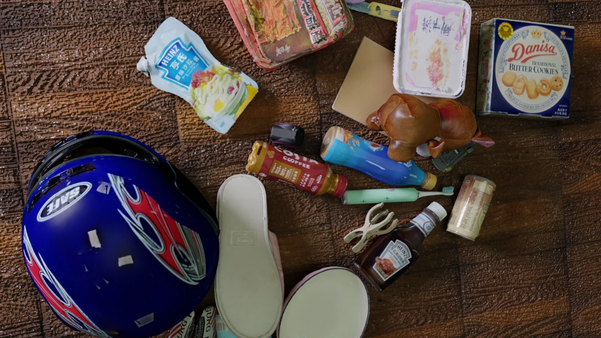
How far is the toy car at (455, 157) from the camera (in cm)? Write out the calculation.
Edge pixels: (435, 167), (475, 143)
True size ≈ 8.8 cm
Apparent size = √((475 - 435)² + (167 - 143)²) = 47 px
Focal length ≈ 430 px
Depth = focal length × true size / apparent size = 430 × 8.8 / 47 = 80.5 cm
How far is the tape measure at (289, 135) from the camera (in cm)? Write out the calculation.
Edge pixels: (270, 135), (304, 135)
True size ≈ 5.9 cm
Apparent size = 304 - 270 = 34 px
Depth = focal length × true size / apparent size = 430 × 5.9 / 34 = 74.6 cm
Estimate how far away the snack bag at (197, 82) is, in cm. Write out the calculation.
Edge pixels: (149, 40), (242, 111)
True size ≈ 19.6 cm
Apparent size = √((242 - 149)² + (111 - 40)²) = 117 px
Depth = focal length × true size / apparent size = 430 × 19.6 / 117 = 72.0 cm
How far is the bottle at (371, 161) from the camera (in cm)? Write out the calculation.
Edge pixels: (322, 140), (436, 182)
True size ≈ 21.8 cm
Apparent size = √((436 - 322)² + (182 - 140)²) = 121 px
Depth = focal length × true size / apparent size = 430 × 21.8 / 121 = 77.5 cm
